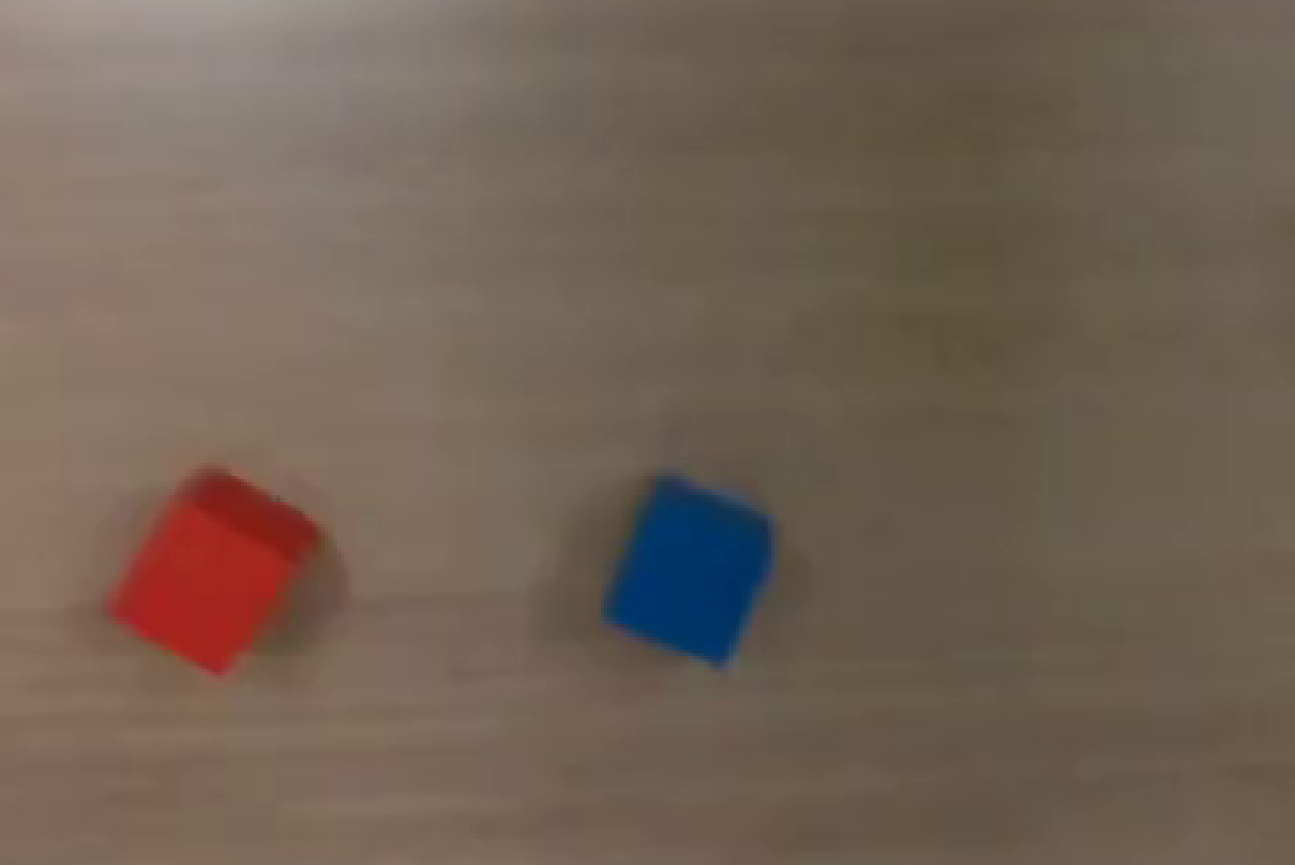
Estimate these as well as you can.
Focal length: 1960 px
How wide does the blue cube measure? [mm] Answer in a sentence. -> My estimate is 26 millimetres.
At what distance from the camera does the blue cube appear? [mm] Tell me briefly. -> 371 millimetres or so.
